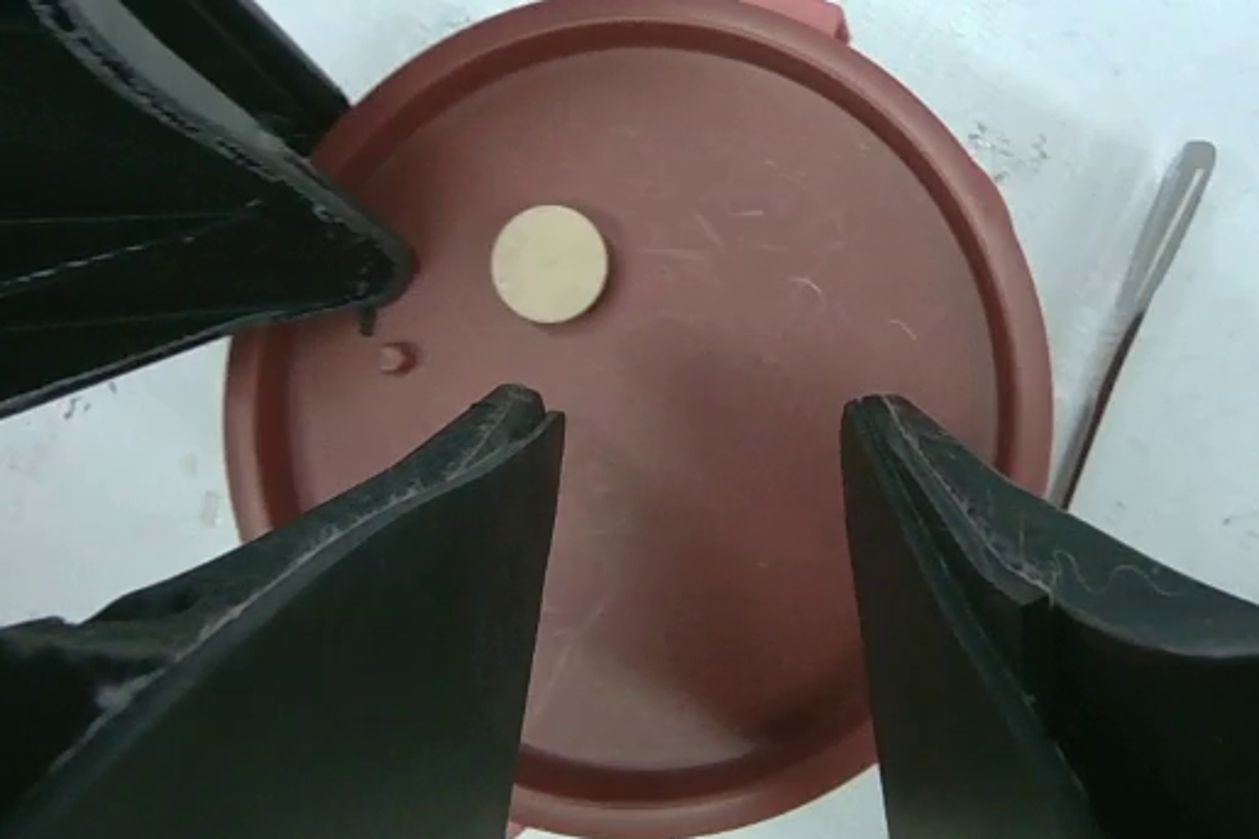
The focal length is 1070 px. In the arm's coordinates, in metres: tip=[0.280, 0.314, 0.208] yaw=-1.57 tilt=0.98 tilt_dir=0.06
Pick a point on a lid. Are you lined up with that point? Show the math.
Lid: pixel (812, 280)
Going straight down, the gripper lands at: (719, 397)
Error right in the picture ≈ 0.017 m
Error up in the picture ≈ 0.021 m
Picture right, in the arm's axes = (cos(yaw), sin(yaw)) = (cos(-1.57), sin(-1.57)) = (0.001, -1.000)
Picture up, in the arm's axes = (-sin(yaw), cos(yaw)) = (1.000, 0.001)
Move = error right * picture right + error up * picture up = 0.017 * (0.001, -1.000) + 0.021 * (1.000, 0.001) = (0.021, -0.017) m
Goal = tip + move = (0.280, 0.314) + (0.021, -0.017) = (0.301, 0.297) m
Distance to move = sqrt(0.021^2 + (-0.017)^2) = 0.027 m
Lined up (within 0.02 m)? 0.027 >= 0.02, so no
